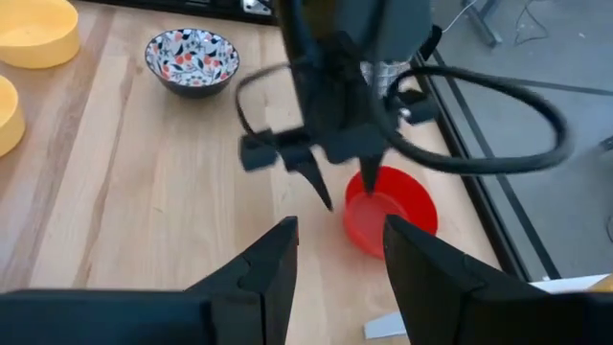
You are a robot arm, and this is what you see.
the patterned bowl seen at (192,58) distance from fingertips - 17 inches
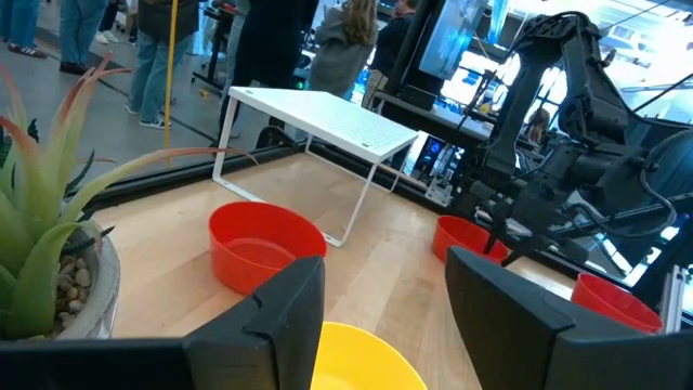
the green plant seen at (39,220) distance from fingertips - 7 inches
